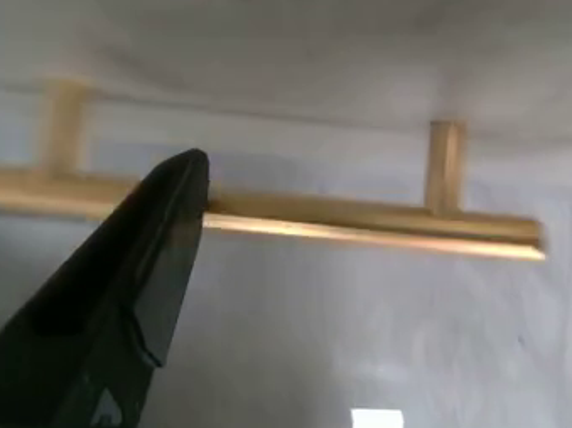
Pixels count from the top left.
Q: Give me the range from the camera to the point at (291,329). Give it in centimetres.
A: 53.1
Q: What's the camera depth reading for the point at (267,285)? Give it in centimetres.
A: 53.2
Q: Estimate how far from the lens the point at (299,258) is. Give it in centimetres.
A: 52.9
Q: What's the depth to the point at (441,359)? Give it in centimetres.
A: 52.0
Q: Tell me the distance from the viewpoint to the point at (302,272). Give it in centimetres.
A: 52.9
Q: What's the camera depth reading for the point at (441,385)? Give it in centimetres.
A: 52.0
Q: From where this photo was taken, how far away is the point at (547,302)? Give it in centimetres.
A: 51.4
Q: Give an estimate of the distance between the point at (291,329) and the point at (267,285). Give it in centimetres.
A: 4.7
